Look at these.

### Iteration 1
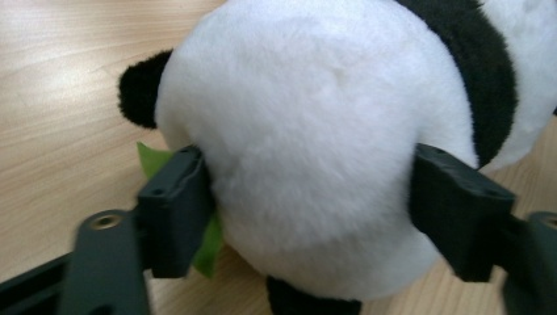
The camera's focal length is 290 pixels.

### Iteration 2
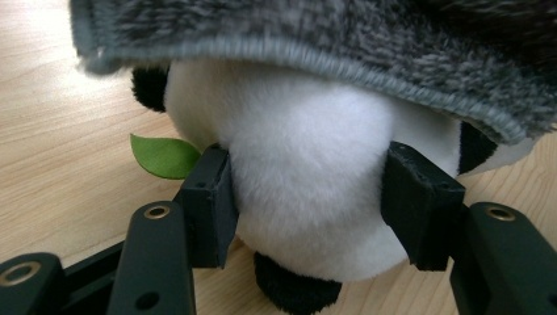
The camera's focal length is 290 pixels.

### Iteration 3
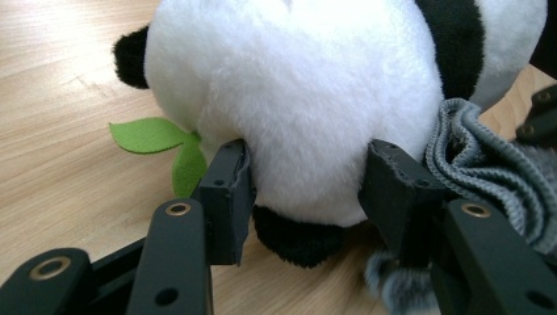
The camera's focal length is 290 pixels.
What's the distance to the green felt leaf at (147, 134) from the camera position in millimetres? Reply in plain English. The green felt leaf at (147, 134) has a depth from the camera of 166 mm.
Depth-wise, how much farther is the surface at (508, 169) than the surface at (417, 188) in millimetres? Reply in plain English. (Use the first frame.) The additional distance from the camera to the surface at (508, 169), beyond the surface at (417, 188), is 198 mm.
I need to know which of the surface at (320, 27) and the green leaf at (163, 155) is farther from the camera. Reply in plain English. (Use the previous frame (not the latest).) Comparing the green leaf at (163, 155) and the surface at (320, 27), the more distant object is the green leaf at (163, 155).
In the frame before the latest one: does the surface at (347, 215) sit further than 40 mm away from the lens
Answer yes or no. yes
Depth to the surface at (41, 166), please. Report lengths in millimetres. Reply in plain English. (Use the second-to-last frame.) Along the camera's viewing axis, the surface at (41, 166) is 142 mm out.
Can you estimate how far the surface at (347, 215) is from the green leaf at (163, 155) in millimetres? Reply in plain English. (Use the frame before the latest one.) Taking depth into account, the green leaf at (163, 155) and the surface at (347, 215) are 111 mm apart.
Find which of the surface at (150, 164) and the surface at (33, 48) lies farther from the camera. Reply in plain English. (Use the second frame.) Between the surface at (150, 164) and the surface at (33, 48), the greater distance from the camera belongs to the surface at (33, 48).
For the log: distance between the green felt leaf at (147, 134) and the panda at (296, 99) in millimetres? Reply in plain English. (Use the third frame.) The Euclidean distance from the green felt leaf at (147, 134) to the panda at (296, 99) measures 112 mm.
